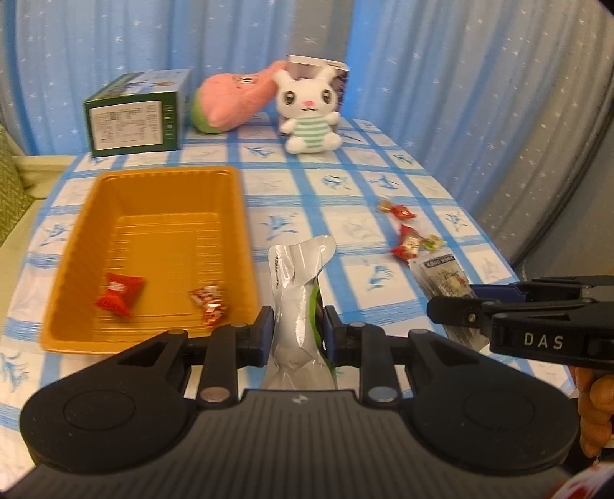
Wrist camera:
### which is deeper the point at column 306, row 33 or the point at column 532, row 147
point at column 532, row 147

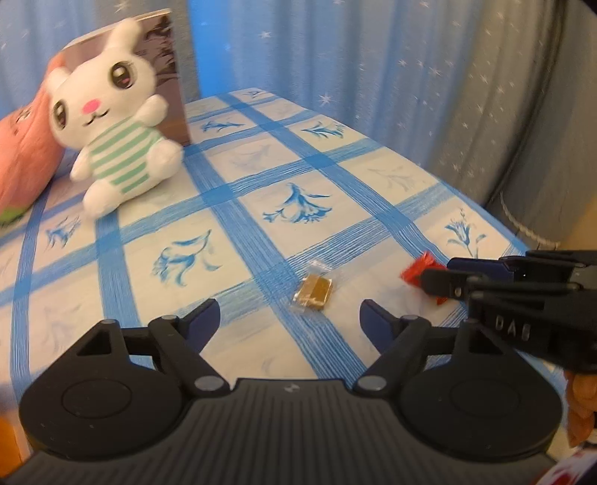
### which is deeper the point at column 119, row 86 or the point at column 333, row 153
point at column 333, row 153

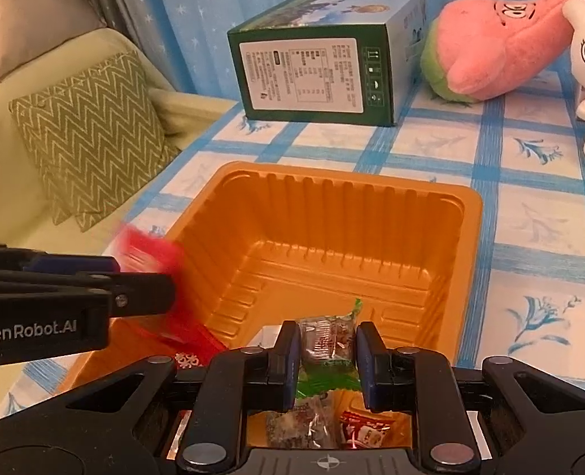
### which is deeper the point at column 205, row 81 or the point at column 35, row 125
point at column 205, row 81

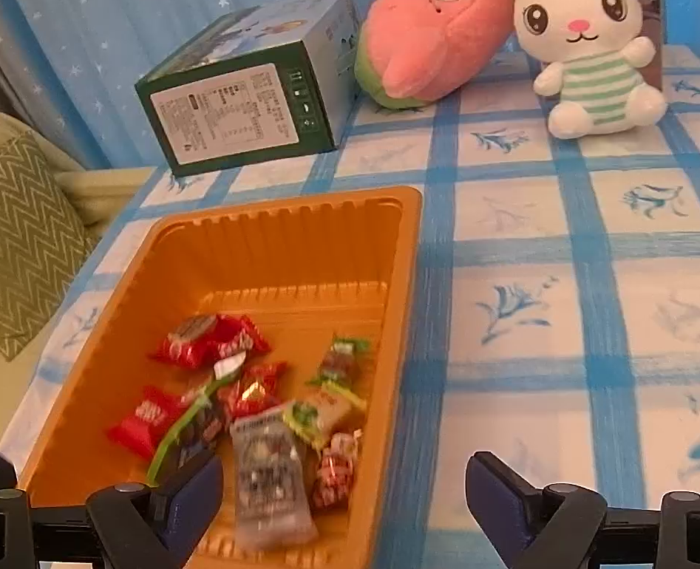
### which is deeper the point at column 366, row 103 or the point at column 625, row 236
point at column 366, row 103

